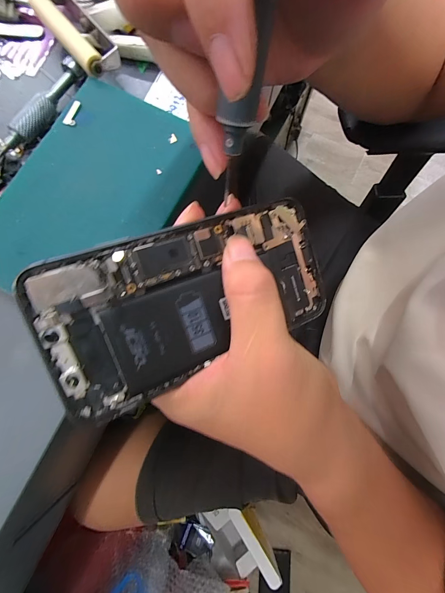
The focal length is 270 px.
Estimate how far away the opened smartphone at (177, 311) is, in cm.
13.8
